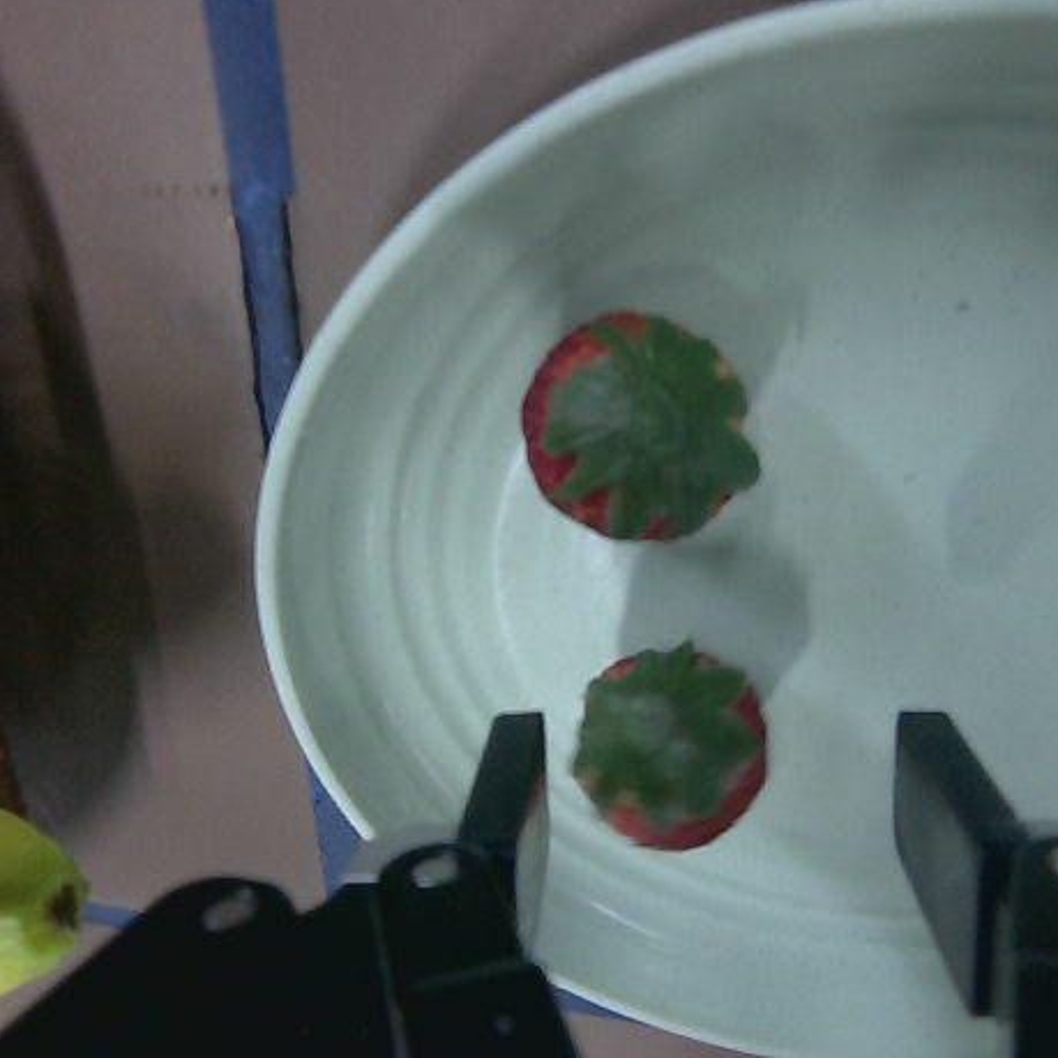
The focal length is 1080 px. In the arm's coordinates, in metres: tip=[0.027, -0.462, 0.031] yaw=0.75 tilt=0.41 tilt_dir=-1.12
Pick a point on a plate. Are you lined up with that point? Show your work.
Plate: pixel (1013, 240)
Where the gripper would land: (723, 762)
Error right in the picture ≈ 0.033 m
Error up in the picture ≈ 0.072 m
Picture right, in the arm's axes = (cos(yaw), sin(yaw)) = (cos(0.75), sin(0.75)) = (0.732, 0.682)
Picture up, in the arm's axes = (-sin(yaw), cos(yaw)) = (-0.682, 0.732)
Move = error right × picture right + error up × picture up = 0.033 × (0.732, 0.682) + 0.072 × (-0.682, 0.732) = (-0.025, 0.075) m
New position = tip + move = (0.027, -0.462) + (-0.025, 0.075) = (0.002, -0.387) m
Length of the move = √((-0.025)² + 0.075²) = 0.079 m
Lined up (within 0.02 m)? 0.079 ≥ 0.02, so no
